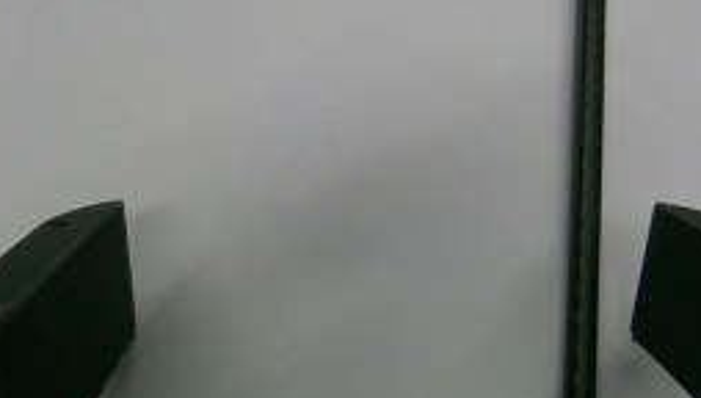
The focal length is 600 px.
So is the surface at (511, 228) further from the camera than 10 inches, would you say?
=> No.
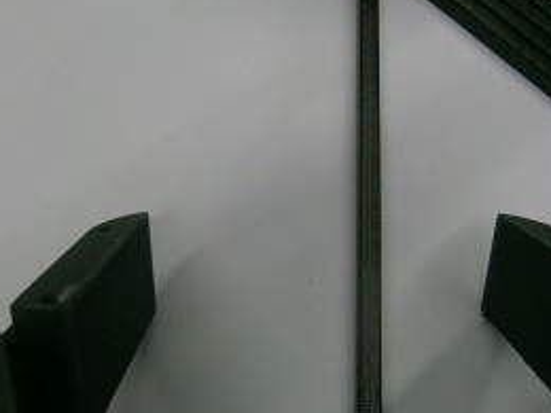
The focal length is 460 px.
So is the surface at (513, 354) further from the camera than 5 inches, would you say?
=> No.
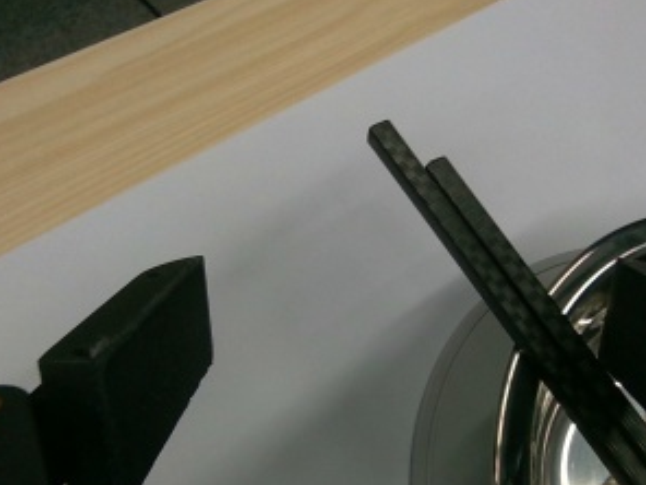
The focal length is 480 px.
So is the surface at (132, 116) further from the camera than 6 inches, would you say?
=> Yes.
